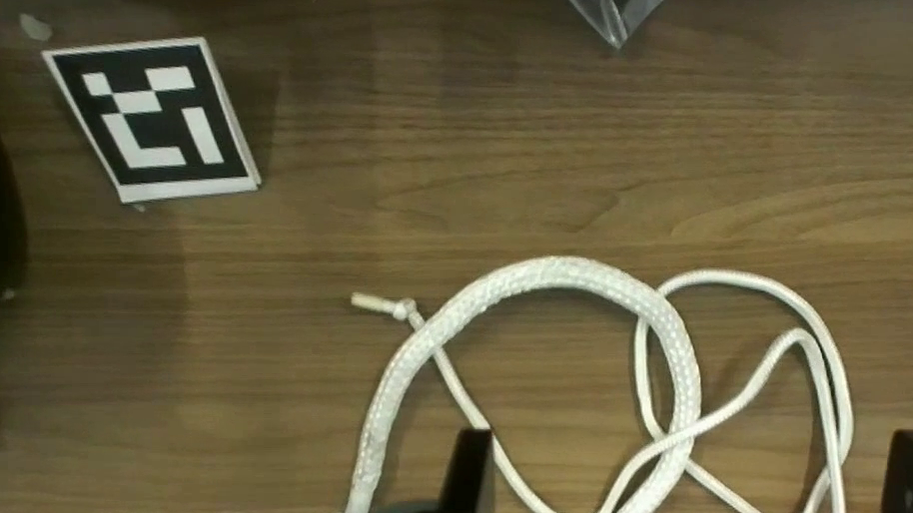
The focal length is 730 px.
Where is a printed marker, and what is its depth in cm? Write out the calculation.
Location: (152, 121)
Opposite edges: (123, 44), (184, 196)
Size in pixels = √((184 - 123)² + (196 - 44)²) = 164 px
Physical size ≈ 6.7 cm
Distance = focal length · physical size / size in pixels = 730 · 6.7 / 164 = 29.8 cm
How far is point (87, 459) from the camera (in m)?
0.389
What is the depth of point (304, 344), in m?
0.369
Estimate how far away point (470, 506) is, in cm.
12.5
